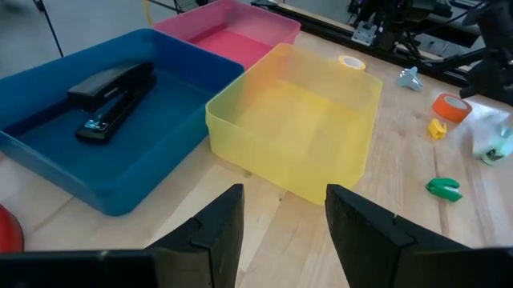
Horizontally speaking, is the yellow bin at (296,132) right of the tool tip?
yes
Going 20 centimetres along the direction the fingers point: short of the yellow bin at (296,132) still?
yes
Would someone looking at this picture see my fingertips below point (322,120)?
yes
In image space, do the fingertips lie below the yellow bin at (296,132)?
yes
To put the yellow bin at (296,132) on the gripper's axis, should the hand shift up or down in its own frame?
down
